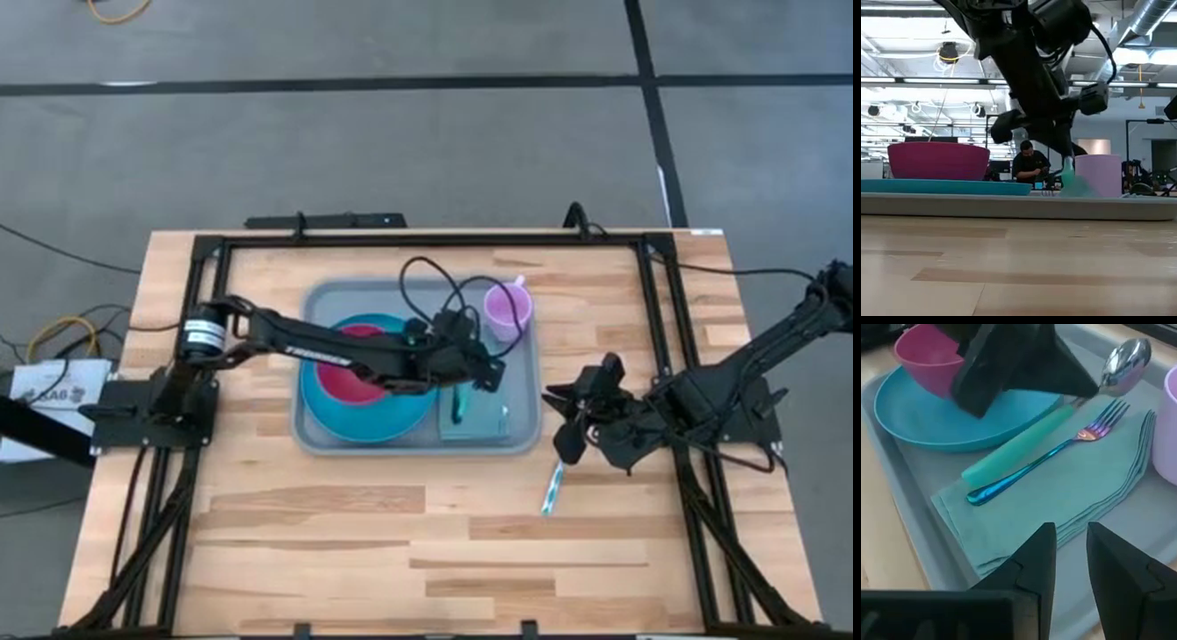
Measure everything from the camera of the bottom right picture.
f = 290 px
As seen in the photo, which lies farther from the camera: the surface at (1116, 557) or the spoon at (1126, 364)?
The spoon at (1126, 364).
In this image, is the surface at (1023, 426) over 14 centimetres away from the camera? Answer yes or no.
Yes.
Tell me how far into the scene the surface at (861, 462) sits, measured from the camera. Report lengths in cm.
36.2 centimetres.
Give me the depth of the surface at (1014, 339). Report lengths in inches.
5.4 inches.
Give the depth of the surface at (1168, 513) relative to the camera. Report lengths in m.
0.246 metres.
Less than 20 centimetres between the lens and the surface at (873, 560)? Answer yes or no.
No.
